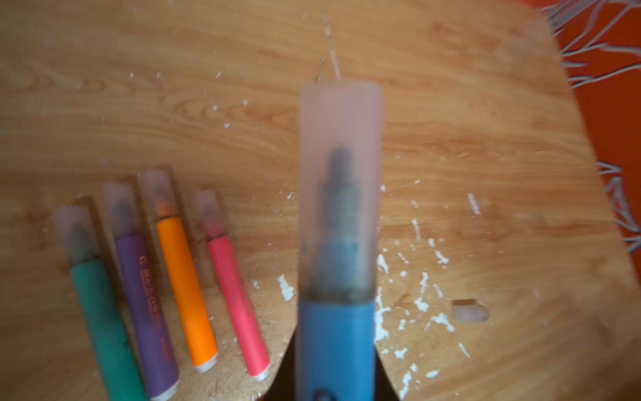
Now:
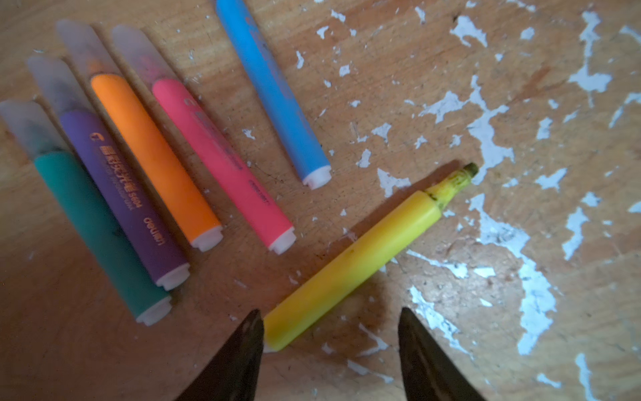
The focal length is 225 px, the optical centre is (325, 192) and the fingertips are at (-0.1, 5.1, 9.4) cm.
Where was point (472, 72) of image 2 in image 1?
[379, 285]
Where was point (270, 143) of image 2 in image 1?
[268, 294]
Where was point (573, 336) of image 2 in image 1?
out of view
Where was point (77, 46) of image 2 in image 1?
[154, 187]
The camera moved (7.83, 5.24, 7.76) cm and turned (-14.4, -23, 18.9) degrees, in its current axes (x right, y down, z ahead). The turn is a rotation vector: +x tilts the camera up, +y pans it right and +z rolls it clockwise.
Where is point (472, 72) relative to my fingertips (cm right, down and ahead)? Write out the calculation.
Match in image 1: (379, 285)
Lens distortion: small, but non-square pixels can throw off triangulation
Depth: about 11.0 cm
Right of the camera: about 7.1 cm
Down from the camera: about -5.5 cm
From the fingertips = (right, down, depth) - fingertips = (7.1, -5.5, 11.0) - (-0.1, 5.1, 9.4) = (7.2, -10.6, 1.6) cm
Would closing now pinch that exact spot? no
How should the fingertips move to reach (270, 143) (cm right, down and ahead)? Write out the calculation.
Match in image 1: (268, 294)
Lens distortion: small
Without the rotation = (268, 294) rotated by (14.4, 23, -18.9) degrees = (384, 230)
Disparity in x = 384 - 270 = 114 px
Pixels from centre = 384 - 325 = 59 px
Depth = (focal length * move right - pixels from centre * move ahead) / disparity = (225 * 7.83 - 59 * 7.76) / 114 = (1761.75 - 457.84) / 114 = 1303.91 / 114 = 11.4 cm
Right of the camera: about -2.8 cm
Down from the camera: about -2.3 cm
From the fingertips = (right, down, depth) - fingertips = (-2.8, -2.3, 11.4) - (-0.1, 5.1, 9.4) = (-2.7, -7.4, 2.0) cm
Would closing now pinch that exact spot? no
